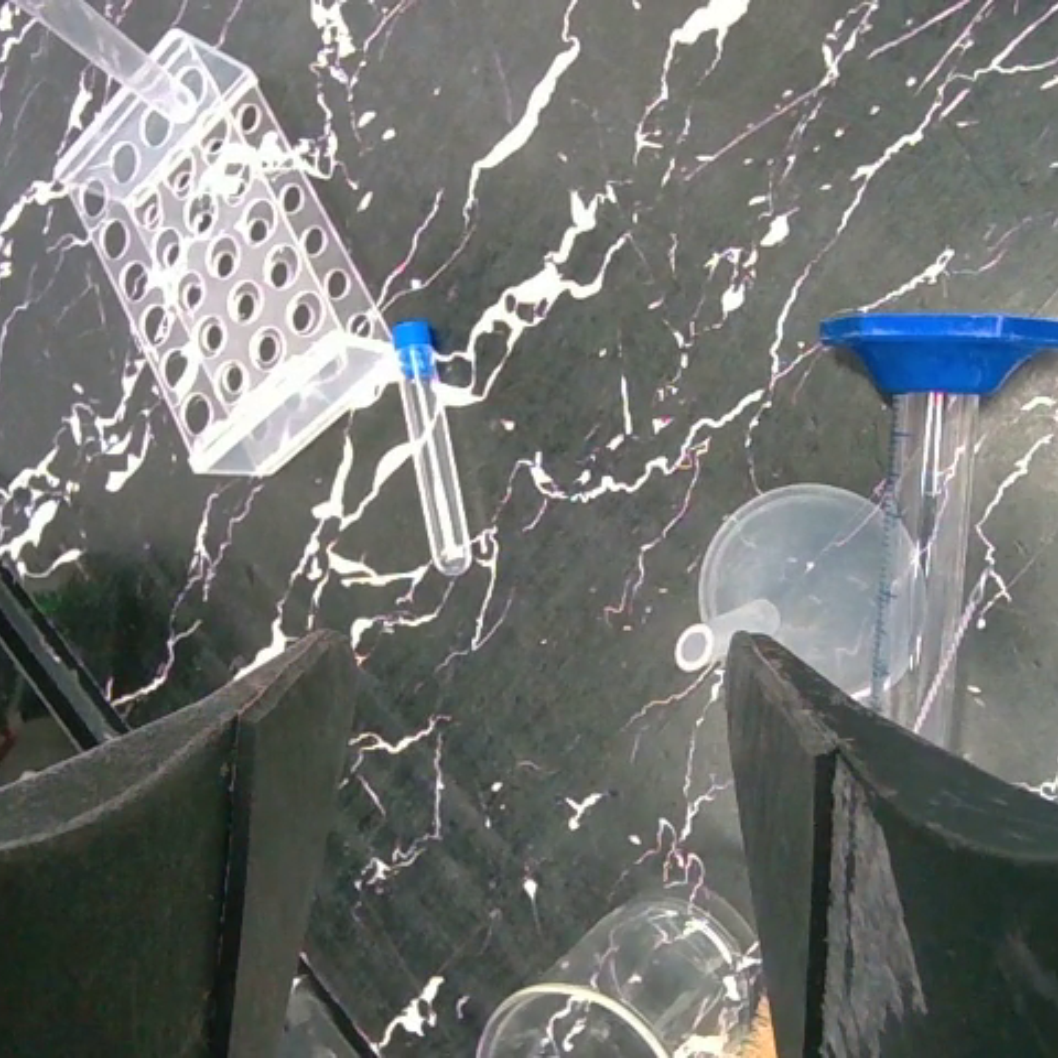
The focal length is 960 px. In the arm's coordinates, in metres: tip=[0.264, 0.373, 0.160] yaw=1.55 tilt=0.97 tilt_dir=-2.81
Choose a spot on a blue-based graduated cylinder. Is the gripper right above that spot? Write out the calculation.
Blue-based graduated cylinder: at (933, 474)
Going straight down, the gripper lands at: (773, 603)
Gap right in the picture ≈ 0.046 m
Gap up in the picture ≈ 0.034 m
Picture right, in the arm's axes = (cos(yaw), sin(yaw)) = (cos(1.55), sin(1.55)) = (0.021, 1.000)
Picture up, in the arm's axes = (-sin(yaw), cos(yaw)) = (-1.000, 0.021)
Move = gap right · picture right + gap up · picture up = 0.046 · (0.021, 1.000) + 0.034 · (-1.000, 0.021) = (-0.033, 0.047) m
Target = tip + move = (0.264, 0.373) + (-0.033, 0.047) = (0.231, 0.420) m
Distance to move = √((-0.033)² + 0.047²) = 0.057 m
Lined up (within 0.02 m)? 0.057 ≥ 0.02, so no
